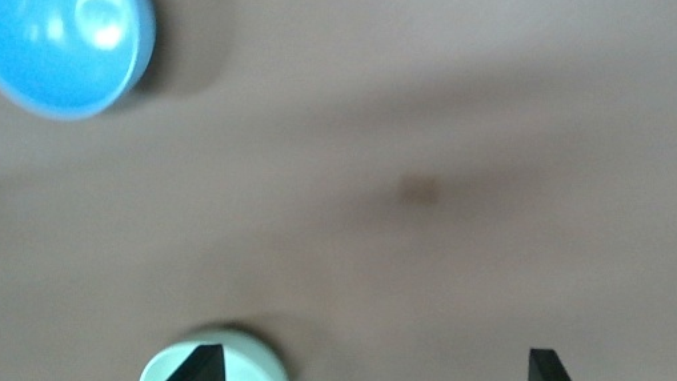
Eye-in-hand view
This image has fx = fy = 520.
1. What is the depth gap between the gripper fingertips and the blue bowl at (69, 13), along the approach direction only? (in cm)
Close to 24.7 centimetres.
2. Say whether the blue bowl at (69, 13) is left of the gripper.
yes
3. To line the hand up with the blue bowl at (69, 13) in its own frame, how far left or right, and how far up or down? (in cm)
The gripper should go 25.0 centimetres to the left and 15.2 centimetres up.
